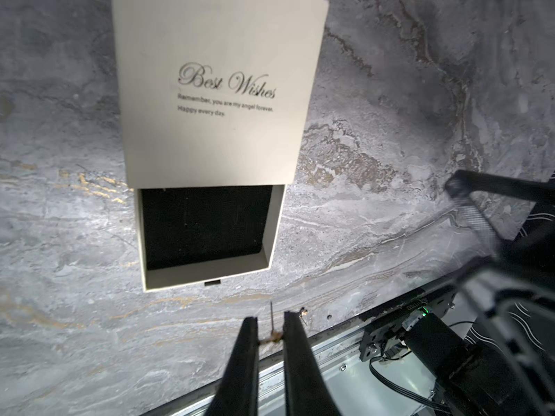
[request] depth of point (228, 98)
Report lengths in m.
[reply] ~0.096 m
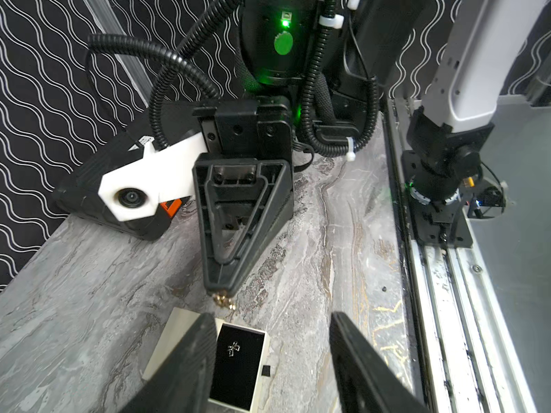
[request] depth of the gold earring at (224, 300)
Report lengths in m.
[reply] ~0.116 m
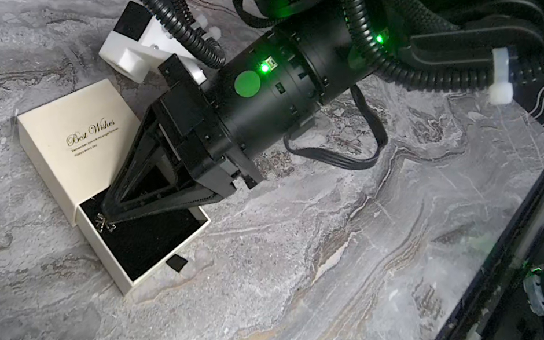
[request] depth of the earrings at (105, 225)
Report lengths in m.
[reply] ~0.253 m
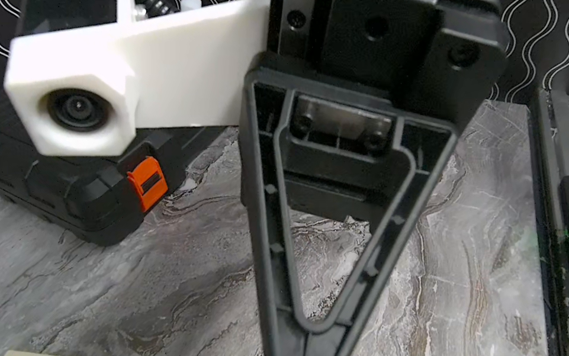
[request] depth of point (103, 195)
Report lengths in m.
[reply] ~0.395 m
